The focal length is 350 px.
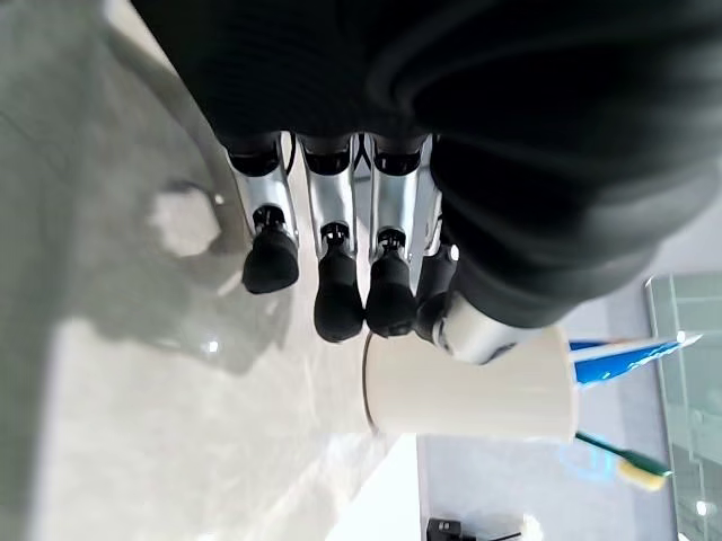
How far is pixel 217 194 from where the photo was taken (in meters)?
0.125

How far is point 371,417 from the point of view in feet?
0.834

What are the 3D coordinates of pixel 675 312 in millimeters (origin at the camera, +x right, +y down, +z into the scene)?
(407, 27, 460)

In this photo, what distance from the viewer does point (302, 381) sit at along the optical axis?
0.564ft

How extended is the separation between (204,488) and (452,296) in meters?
0.103

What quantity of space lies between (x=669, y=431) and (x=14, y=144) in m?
0.635

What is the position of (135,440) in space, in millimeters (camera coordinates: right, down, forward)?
(-64, 41, 96)

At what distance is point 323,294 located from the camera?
12.3 centimetres

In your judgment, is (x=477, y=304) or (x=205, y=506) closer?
(x=477, y=304)

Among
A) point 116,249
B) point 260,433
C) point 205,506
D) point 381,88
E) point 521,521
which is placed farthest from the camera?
point 521,521

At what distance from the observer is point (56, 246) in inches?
3.28

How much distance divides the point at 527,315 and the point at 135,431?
10.5cm

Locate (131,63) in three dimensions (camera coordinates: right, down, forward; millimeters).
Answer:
(-67, -65, 98)

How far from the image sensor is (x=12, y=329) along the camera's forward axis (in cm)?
7.6

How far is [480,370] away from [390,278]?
123mm

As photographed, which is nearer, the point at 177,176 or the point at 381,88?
the point at 381,88

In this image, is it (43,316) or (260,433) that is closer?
(43,316)

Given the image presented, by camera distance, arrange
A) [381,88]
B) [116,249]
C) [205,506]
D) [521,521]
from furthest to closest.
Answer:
[521,521]
[205,506]
[116,249]
[381,88]

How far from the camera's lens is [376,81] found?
6.0 centimetres

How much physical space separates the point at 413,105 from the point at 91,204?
8.4 cm

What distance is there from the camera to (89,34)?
0.294 feet

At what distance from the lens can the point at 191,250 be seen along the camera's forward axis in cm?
11.4

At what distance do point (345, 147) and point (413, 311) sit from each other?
0.192 ft
